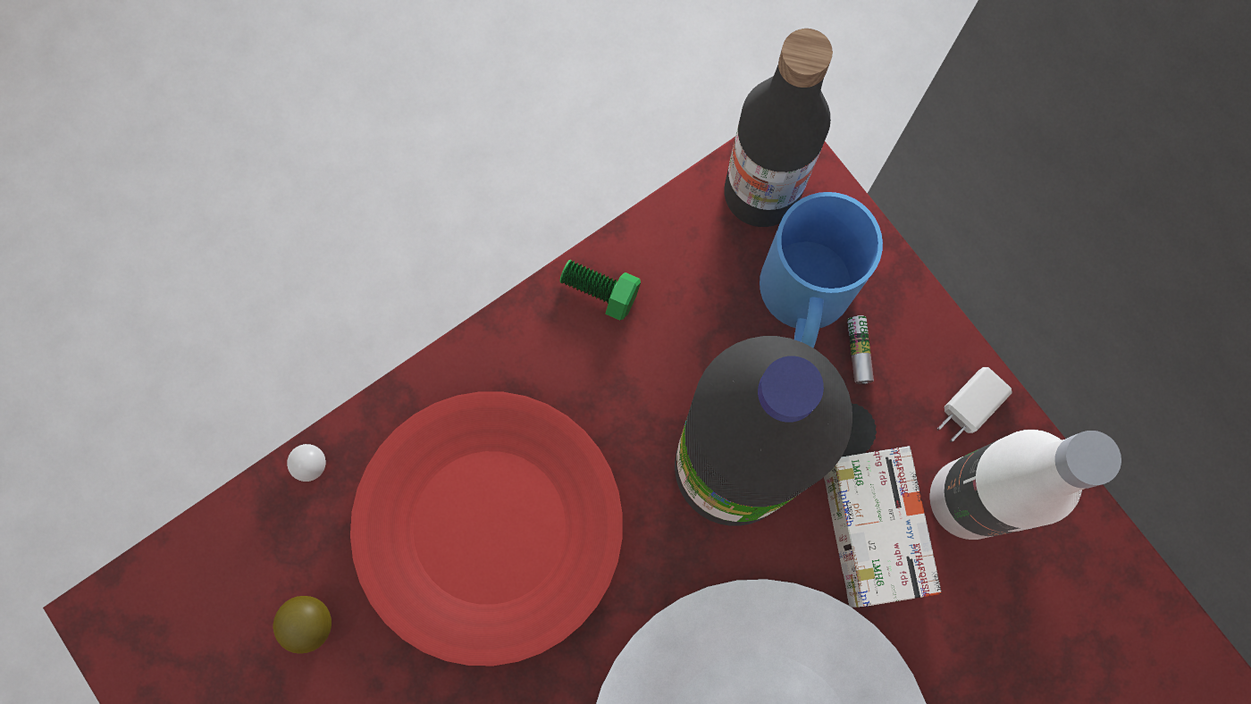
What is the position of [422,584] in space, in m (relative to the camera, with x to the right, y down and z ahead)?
(-0.147, 0.168, 0.834)

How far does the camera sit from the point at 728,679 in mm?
822

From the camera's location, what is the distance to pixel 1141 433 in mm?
1307

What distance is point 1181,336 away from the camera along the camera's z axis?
111.8cm

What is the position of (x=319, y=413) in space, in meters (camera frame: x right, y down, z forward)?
(-0.414, 0.083, 1.560)

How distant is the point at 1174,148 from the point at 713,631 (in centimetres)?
55.6

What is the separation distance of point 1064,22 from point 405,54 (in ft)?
3.256

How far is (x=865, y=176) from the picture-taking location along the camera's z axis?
1.635 meters

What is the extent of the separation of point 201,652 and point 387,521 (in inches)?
6.36

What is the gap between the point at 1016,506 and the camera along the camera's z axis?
0.703 meters

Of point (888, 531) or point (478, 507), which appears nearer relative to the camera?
point (888, 531)

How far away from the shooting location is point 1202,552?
1355 millimetres

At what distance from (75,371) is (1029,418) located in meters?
1.268

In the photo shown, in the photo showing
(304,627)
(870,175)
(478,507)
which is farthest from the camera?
(870,175)

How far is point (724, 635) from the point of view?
824 millimetres

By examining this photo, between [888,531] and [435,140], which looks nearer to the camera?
[888,531]

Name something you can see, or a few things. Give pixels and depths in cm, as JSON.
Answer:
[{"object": "bottle", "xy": [761, 430], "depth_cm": 58.5}, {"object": "box", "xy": [881, 528], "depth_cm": 79.8}]

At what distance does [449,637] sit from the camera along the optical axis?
0.818 metres
